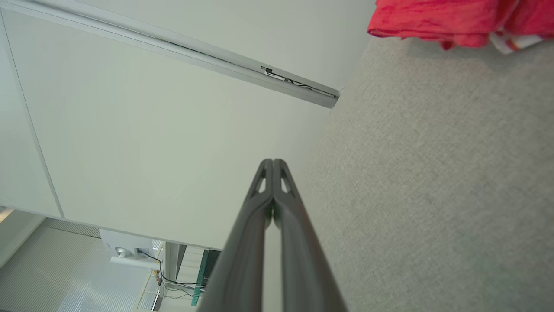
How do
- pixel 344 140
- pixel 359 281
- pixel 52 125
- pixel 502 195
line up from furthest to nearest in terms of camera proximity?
pixel 52 125 > pixel 344 140 > pixel 359 281 > pixel 502 195

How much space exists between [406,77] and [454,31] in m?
0.10

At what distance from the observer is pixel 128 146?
0.81 meters

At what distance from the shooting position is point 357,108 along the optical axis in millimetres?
304

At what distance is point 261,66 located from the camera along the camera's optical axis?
0.64 metres

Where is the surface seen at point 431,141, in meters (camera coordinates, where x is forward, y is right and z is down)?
(0.172, 0.129, -0.010)

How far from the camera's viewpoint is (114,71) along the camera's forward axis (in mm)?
656

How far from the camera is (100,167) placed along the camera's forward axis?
873 millimetres

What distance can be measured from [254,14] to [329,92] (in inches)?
12.48

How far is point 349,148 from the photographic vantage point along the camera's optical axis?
0.29 m

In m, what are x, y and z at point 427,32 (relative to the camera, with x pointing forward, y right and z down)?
(0.152, 0.113, -0.089)

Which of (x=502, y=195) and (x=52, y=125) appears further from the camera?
(x=52, y=125)

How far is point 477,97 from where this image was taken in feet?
0.48

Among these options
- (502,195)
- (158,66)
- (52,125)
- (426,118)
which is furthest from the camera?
(52,125)

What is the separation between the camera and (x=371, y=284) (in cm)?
19.4

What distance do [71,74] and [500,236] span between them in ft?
3.31

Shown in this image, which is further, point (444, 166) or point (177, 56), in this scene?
point (177, 56)

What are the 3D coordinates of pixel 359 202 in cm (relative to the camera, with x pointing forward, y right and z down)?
(23.8, 9.5, 5.5)

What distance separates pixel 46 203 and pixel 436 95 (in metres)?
1.58

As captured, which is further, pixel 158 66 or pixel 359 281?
pixel 158 66

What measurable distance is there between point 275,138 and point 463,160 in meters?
0.66

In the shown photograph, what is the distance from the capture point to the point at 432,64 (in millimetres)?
192

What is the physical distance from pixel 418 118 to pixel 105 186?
117.6 centimetres
